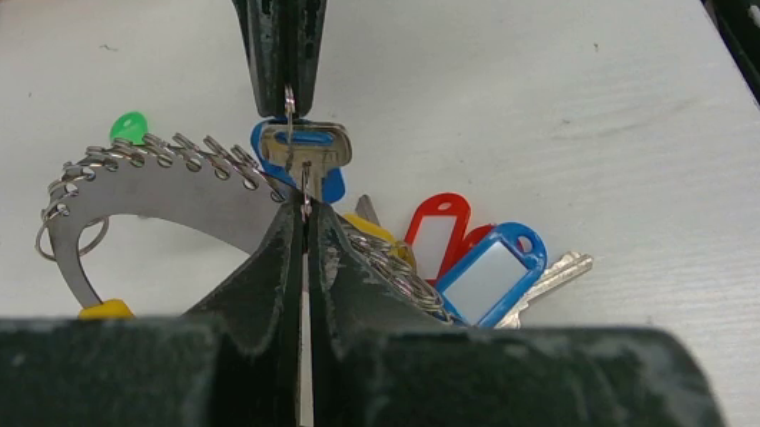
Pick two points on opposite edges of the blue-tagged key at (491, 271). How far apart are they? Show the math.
Real size: about 2.1 cm
Edge pixels: (472, 250), (518, 299)
Apparent size = sqrt((518 - 472)^2 + (299 - 250)^2) = 67 px
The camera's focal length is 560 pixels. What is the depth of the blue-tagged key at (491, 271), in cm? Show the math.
Depth = focal length * real size / apparent size = 560 * 2.1 / 67 = 17.6 cm
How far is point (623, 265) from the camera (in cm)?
18.7
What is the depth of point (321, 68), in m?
0.28
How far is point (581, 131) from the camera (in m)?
0.22
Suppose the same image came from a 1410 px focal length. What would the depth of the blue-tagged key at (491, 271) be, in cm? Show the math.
Depth = focal length * real size / apparent size = 1410 * 2.1 / 67 = 44.2 cm
